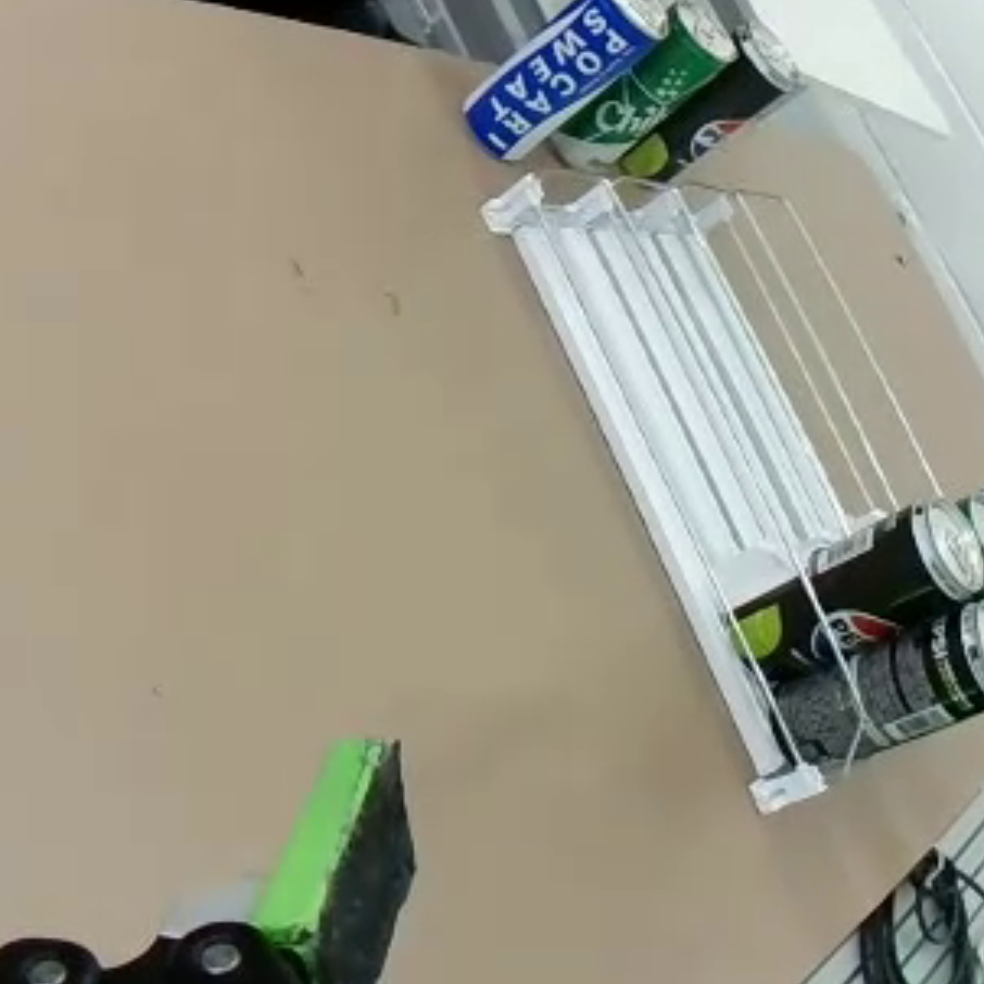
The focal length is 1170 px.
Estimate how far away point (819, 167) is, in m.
1.140
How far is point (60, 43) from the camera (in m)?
0.504
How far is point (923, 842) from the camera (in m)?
0.715
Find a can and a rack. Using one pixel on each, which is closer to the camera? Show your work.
Can: pixel (617, 24), depth: about 65.3 cm
Rack: pixel (702, 343), depth: about 78.5 cm
Depths: 65.3 < 78.5
Closer: can
